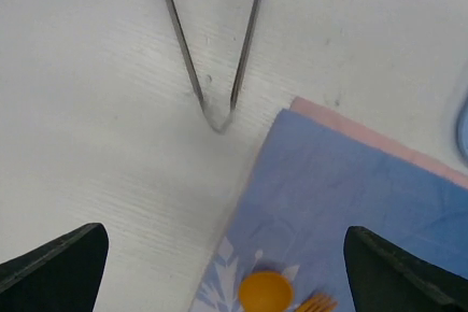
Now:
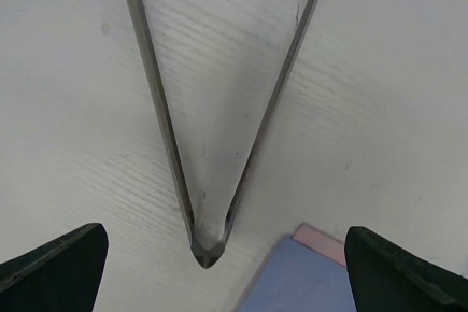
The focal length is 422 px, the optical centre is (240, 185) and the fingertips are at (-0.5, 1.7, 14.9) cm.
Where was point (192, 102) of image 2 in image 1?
out of view
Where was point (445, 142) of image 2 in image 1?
[406, 14]
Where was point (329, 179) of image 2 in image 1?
[314, 54]
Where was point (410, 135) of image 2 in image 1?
[376, 10]
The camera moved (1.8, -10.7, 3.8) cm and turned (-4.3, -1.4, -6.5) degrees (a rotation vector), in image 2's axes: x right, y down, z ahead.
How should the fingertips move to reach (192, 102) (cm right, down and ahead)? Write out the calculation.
Match in image 1: out of view, so can't triangulate
Depth ≈ 24.7 cm
Right of the camera = (x − centre x) × depth / focal length = (192 − 240) × 24.7 / 422 = -2.8 cm
Down from the camera = (y − centre y) × depth / focal length = (102 − 185) × 24.7 / 422 = -4.9 cm
From the fingertips = (right, down, depth) − fingertips = (-2.8, -4.9, 24.7) − (-0.5, 1.7, 14.9) = (-2.3, -6.6, 9.8) cm
Between the fingers? no
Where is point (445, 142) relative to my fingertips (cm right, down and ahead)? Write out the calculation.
Match in image 1: (406, 14)
Lens distortion: small
With the camera's turn undone = (406, 14) rotated by (4.3, 1.4, 6.5) degrees = (445, -4)
Disparity in y = -4 − 142 = -146 px
Pixels from centre = -4 − 185 = -189 px
Depth = (focal length × move down − pixels from centre × move ahead) / disparity = (422 × (-10.7) − (-189) × 3.8) / (-146) = (-4515.4 − (-718.2)) / (-146) = -3797.2 / (-146) = 26.0 cm
Right of the camera = (x − centre x) × depth / focal length = (445 − 240) × 26.0 / 422 = 12.6 cm
Down from the camera = (y − centre y) × depth / focal length = (142 − 185) × 26.0 / 422 = -2.6 cm
From the fingertips = (right, down, depth) − fingertips = (12.6, -2.6, 26.0) − (-0.5, 1.7, 14.9) = (13.1, -4.3, 11.1) cm
Between the fingers? no
